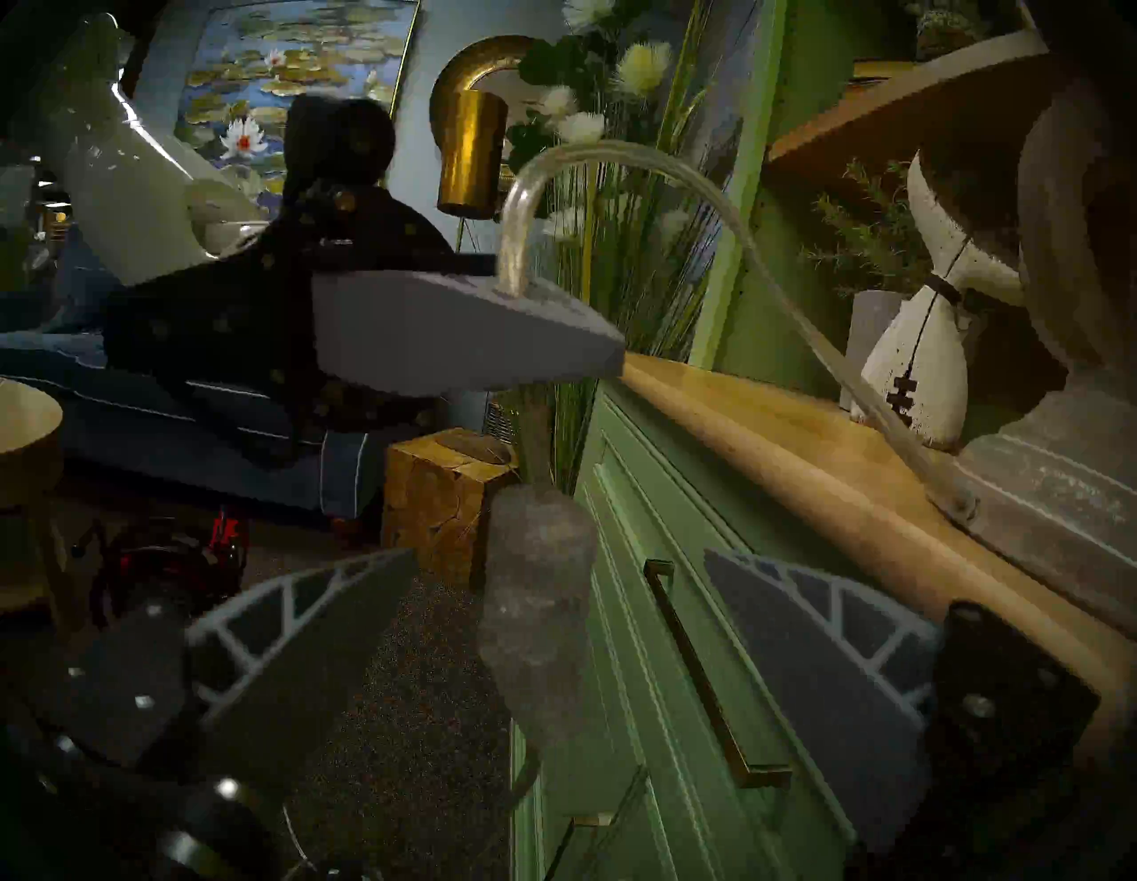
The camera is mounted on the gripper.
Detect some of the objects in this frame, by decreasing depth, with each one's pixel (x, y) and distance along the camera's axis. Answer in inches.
- white flower: [243, 137]; 68.3 in
- water lily painting: [250, 63]; 63.8 in
- white flower: [558, 102]; 48.9 in
- wooden block stool: [440, 487]; 48.5 in
- white flower: [565, 224]; 43.8 in
- white flower: [674, 221]; 38.0 in
- white flower: [579, 127]; 34.9 in
- white flower: [642, 67]; 26.3 in
- potted green plant: [878, 258]; 15.6 in
- white glossy sculpture: [918, 365]; 11.5 in
- green drawer cabinet: [648, 756]; 10.4 in

